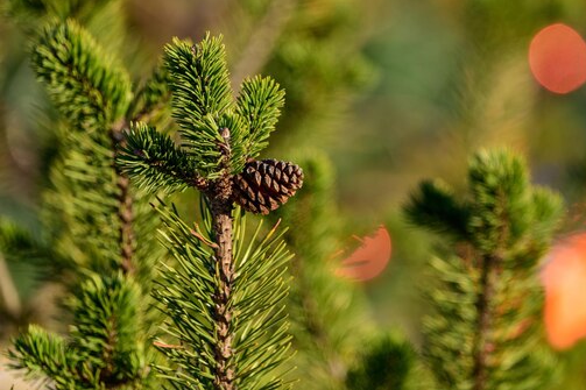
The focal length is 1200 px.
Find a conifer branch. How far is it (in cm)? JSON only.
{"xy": [80, 76], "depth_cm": 73.9}
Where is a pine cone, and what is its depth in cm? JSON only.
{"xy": [266, 184], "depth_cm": 67.4}
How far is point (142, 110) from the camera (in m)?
0.772
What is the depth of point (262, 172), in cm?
67.6
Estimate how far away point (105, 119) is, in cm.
75.4
